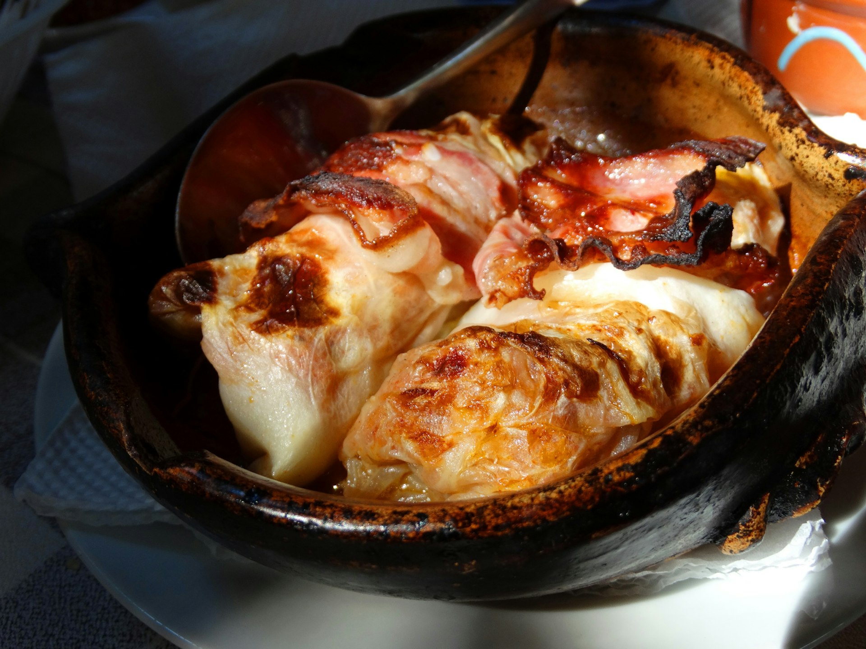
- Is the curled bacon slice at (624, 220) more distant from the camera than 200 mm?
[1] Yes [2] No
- 1
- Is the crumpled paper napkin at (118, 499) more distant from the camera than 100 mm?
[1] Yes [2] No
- 1
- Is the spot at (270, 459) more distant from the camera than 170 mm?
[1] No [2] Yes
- 2
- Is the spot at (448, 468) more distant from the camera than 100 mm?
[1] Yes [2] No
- 1
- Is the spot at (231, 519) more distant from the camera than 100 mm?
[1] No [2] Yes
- 2
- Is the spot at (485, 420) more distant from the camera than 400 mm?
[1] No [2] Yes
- 1
